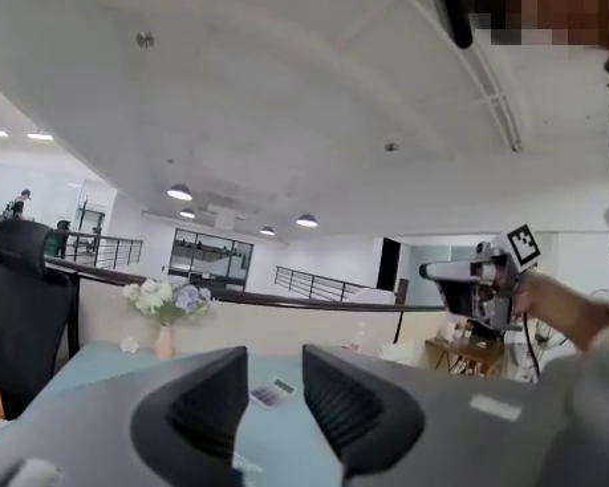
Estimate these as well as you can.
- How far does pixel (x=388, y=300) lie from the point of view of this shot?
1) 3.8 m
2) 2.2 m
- 1)
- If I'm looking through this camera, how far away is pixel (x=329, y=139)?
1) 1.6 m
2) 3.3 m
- 2)
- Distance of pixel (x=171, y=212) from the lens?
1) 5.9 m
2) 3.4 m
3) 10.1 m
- 1)
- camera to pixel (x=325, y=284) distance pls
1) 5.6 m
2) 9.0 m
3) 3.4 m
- 1)
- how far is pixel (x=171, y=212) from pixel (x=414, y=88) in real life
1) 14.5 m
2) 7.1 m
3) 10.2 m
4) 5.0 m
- 2)
